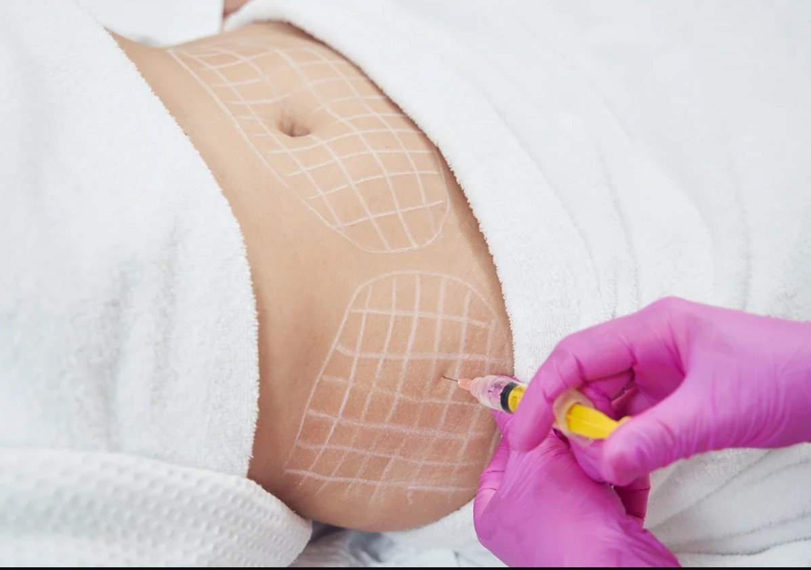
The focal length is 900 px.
Taking depth into account, the syringe barrel at x=498, y=392 and the syringe at x=563, y=407 are 55 millimeters apart.
The range from the camera to the syringe is 494 millimeters.
The syringe barrel lies at roughly 539 millimeters from the camera.
The distance between the camera and point x=110, y=361 comes out to 499 millimeters.
The real-world distance between point x=15, y=12 and point x=110, y=361 is approximately 240 millimeters.
A straight line from point x=249, y=283 to point x=768, y=254 would be 339 millimeters long.
